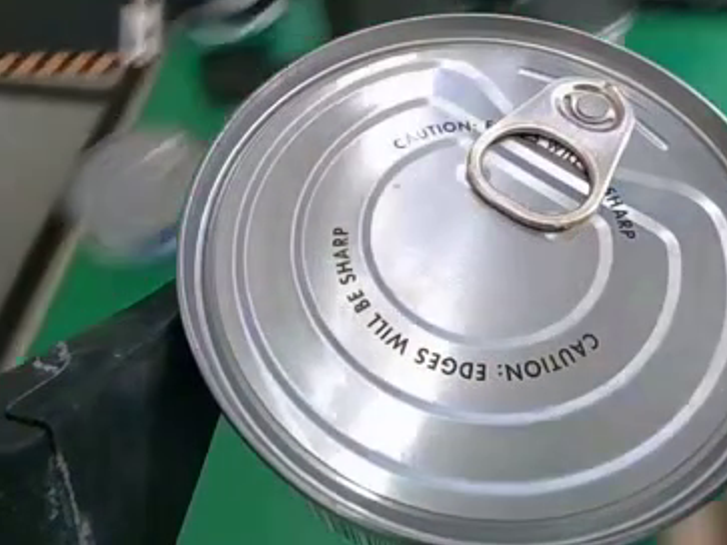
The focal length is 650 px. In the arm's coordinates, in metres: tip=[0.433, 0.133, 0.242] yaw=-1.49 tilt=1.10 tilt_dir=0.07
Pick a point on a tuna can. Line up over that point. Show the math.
Tuna can: at (493, 277)
Spot straight below the gripper: (494, 300)
Error right in the image ≈ -0.003 m
Error up in the image ≈ -0.012 m, after correcting for the viewing angle (in raw pixels, the point is above the landing spot)
Image right, in the arm's axes = (cos(yaw), sin(yaw)) = (cos(-1.49), sin(-1.49)) = (0.081, -0.997)
Image up, in the arm's axes = (-sin(yaw), cos(yaw)) = (0.997, 0.081)
Move = error right · image right + error up · image up = -0.003 · (0.081, -0.997) + (-0.012) · (0.997, 0.081) = (-0.012, 0.002) m
New position = tip + move = (0.433, 0.133) + (-0.012, 0.002) = (0.421, 0.135) m
Distance to move = √((-0.012)² + 0.002²) = 0.012 m
Lined up already (within 0.02 m)? 0.012 < 0.02, so yes
